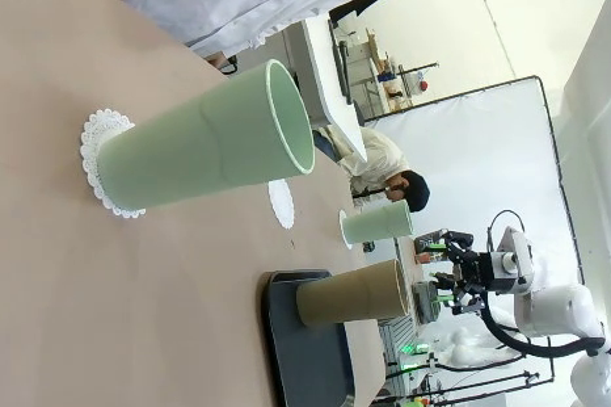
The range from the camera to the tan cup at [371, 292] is 0.657 metres.
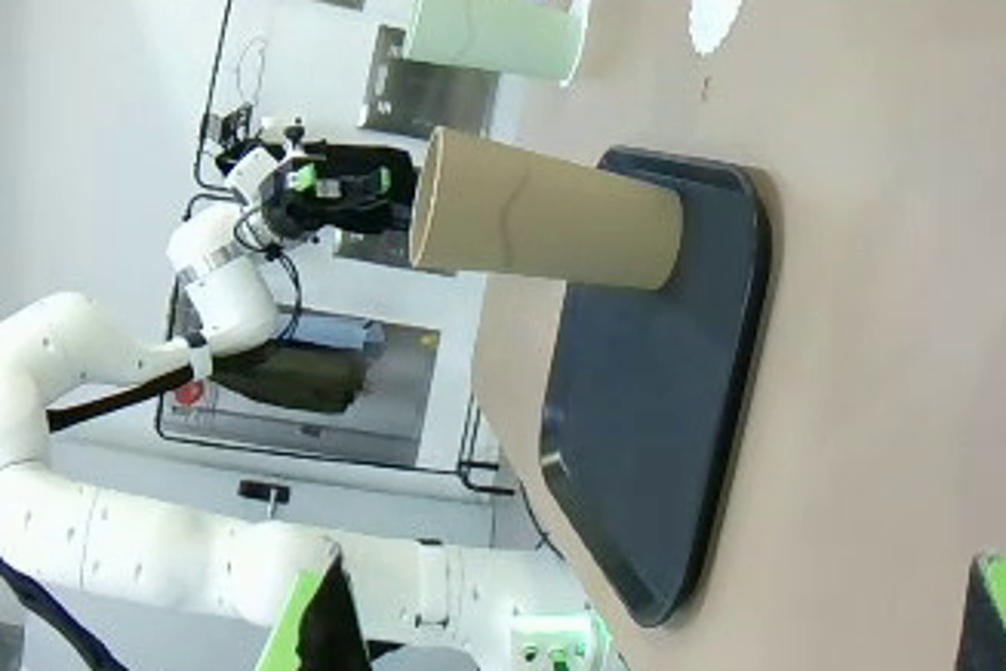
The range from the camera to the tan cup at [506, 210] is 0.641 metres.
